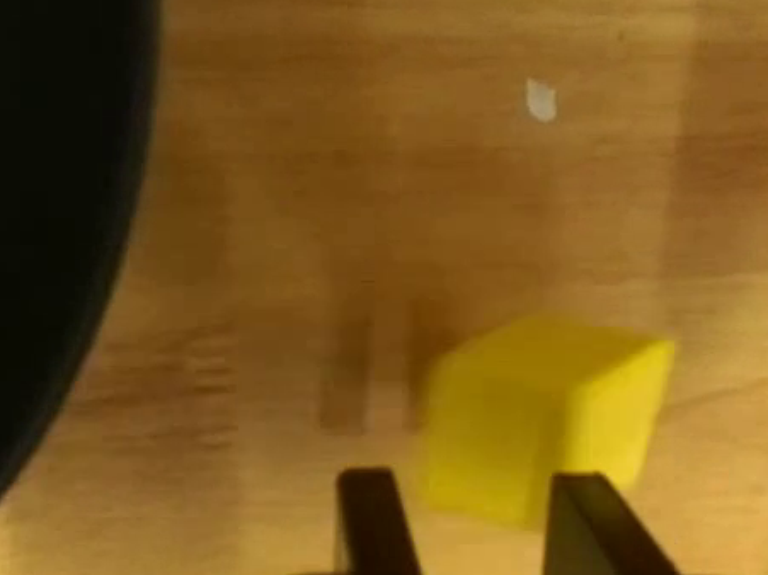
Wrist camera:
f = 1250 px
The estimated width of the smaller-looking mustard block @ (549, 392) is 3cm.
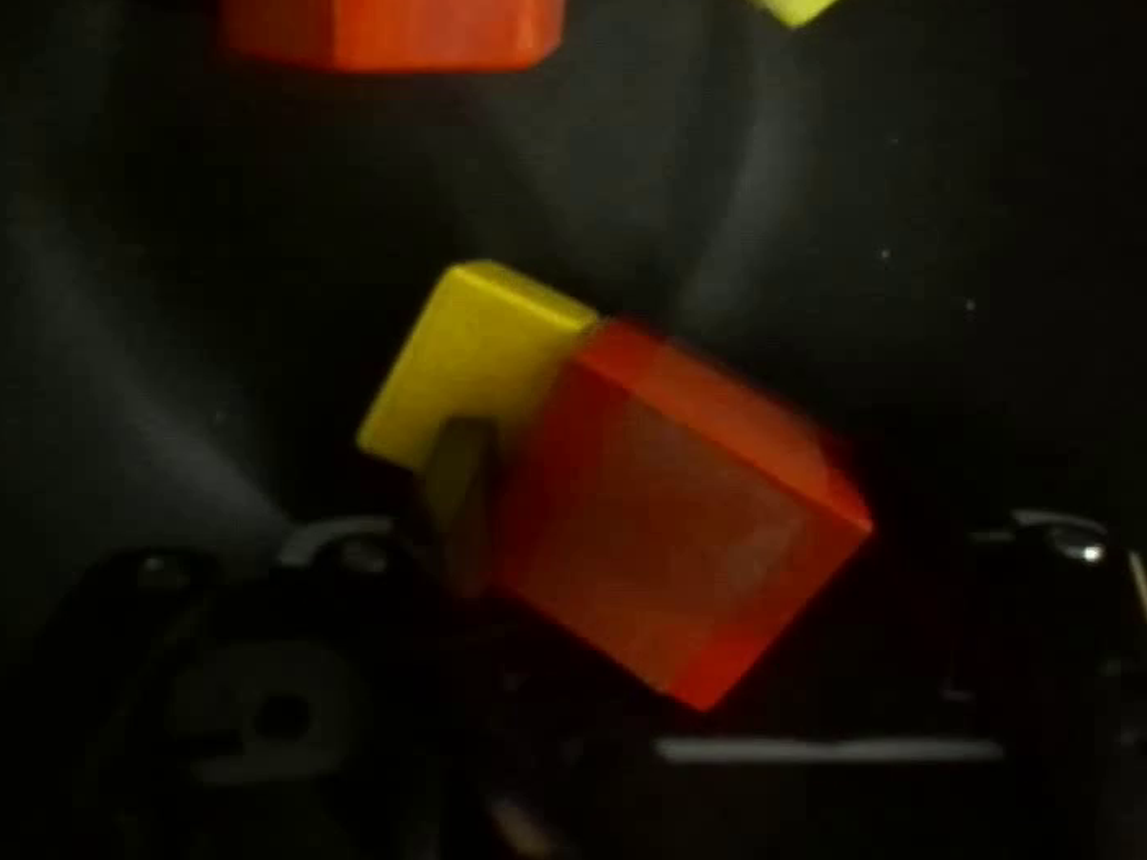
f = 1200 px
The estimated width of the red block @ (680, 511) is 4cm.
